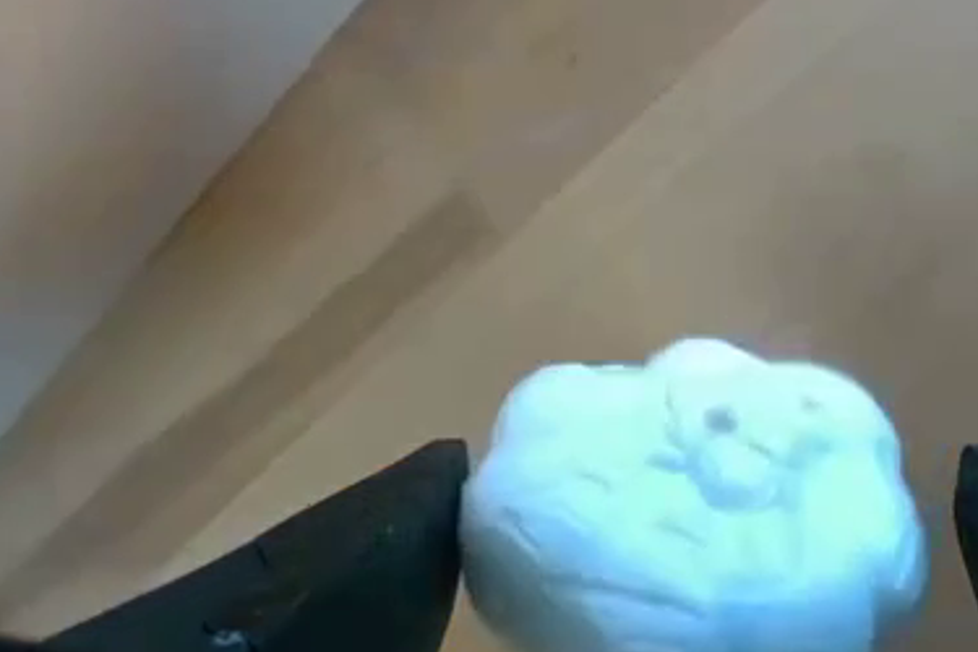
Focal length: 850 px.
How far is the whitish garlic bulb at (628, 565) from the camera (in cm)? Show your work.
True span ≈ 5.1 cm
Endpoints: (472, 596), (915, 510)
Span in the image = √((915 - 472)² + (596 - 510)²) = 451 px
Distance = focal length × true span / span in the image = 850 × 5.1 / 451 = 9.6 cm
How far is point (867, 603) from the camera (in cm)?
8.9
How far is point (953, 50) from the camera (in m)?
0.12
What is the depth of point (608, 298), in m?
0.14
